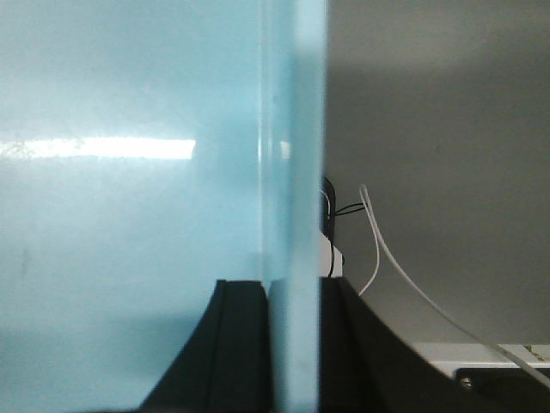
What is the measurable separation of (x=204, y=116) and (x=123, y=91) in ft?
0.098

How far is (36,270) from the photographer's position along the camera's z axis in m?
0.163

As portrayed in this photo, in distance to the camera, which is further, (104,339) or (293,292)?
(104,339)

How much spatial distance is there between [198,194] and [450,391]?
0.377 feet

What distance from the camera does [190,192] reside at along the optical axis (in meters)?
0.161

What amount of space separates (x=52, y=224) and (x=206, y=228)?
57 mm

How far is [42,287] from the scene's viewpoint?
0.538ft

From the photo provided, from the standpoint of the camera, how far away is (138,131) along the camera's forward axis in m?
0.155

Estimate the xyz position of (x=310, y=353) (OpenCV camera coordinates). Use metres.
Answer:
(0.007, 0.029, 0.077)

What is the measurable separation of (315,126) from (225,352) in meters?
0.048

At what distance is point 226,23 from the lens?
16.7 cm

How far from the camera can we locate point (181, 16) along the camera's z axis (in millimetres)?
160

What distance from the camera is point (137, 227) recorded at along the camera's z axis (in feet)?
0.528

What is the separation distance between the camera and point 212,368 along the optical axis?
7.7cm

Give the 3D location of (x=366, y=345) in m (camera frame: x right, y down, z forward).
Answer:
(0.017, 0.029, 0.080)

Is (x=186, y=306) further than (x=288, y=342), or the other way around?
(x=186, y=306)
